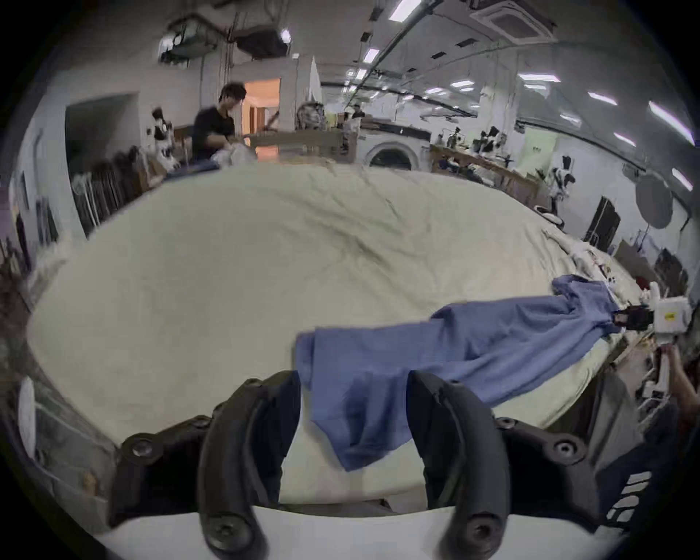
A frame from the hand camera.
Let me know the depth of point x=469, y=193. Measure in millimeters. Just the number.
799
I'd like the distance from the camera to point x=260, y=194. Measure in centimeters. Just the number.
48.9
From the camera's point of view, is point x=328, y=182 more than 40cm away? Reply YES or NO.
YES
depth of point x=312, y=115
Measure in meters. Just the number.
1.315
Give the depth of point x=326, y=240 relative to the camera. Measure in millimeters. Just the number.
334
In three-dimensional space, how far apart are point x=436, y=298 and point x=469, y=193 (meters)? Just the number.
0.810
